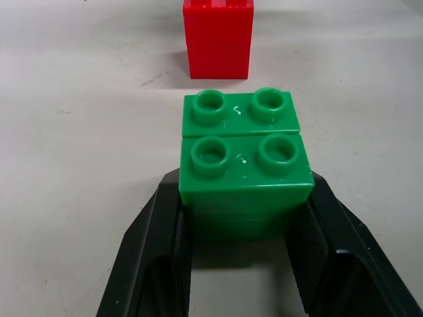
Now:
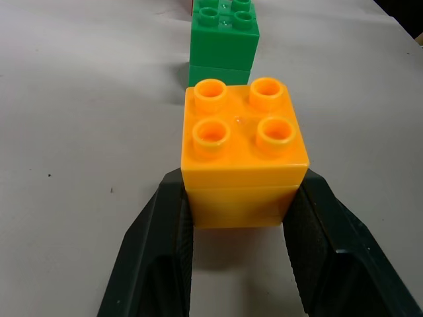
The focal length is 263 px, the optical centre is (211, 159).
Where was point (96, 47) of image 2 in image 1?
[55, 170]
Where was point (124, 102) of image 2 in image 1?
[91, 287]
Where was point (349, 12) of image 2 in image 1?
[409, 32]
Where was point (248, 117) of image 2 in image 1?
moved
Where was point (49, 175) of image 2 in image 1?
out of view
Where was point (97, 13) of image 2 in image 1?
[61, 105]
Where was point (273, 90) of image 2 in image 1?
moved
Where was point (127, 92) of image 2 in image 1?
[97, 260]
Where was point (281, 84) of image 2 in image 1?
moved
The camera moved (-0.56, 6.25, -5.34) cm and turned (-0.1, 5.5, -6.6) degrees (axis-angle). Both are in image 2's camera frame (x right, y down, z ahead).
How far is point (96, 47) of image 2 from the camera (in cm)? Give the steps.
Same point in image 1: (55, 170)
Lens distortion: small
Without the rotation = (55, 170) rotated by (0.1, -5.5, 6.6) degrees = (19, 150)
Disparity in y = 150 - 47 = 103 px
Pixels from centre = 150 - 159 = -9 px
Depth = (focal length × move down - pixels from centre × move ahead) / disparity = (263 × 6.25 - (-9) × (-5.34)) / 103 = (1643.75 - 48.06) / 103 = 1595.69 / 103 = 15.5 cm
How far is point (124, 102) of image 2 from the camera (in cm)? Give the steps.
Same point in image 1: (91, 287)
Lens distortion: small
Without the rotation = (91, 287) rotated by (0.1, -5.5, 6.6) degrees = (44, 276)
Disparity in y = 276 - 102 = 174 px
Pixels from centre = 276 - 159 = 117 px
Depth = (focal length × move down - pixels from centre × move ahead) / disparity = (263 × 6.25 - 117 × (-5.34)) / 174 = (1643.75 - (-624.78)) / 174 = 2268.53 / 174 = 13.0 cm
